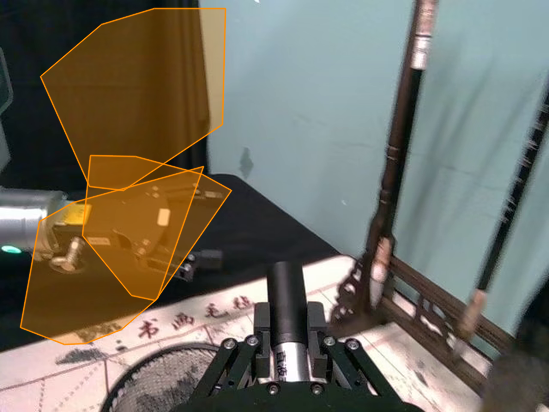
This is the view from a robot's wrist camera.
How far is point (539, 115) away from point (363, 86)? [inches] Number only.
10.7
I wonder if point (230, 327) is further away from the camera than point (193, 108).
no
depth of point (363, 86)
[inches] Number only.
16.9
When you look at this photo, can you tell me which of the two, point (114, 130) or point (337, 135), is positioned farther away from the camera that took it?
point (114, 130)
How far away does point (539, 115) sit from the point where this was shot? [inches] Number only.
7.0
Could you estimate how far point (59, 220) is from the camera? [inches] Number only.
11.6
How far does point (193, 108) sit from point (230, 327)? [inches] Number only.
26.0
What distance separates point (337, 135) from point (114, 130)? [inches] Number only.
22.7
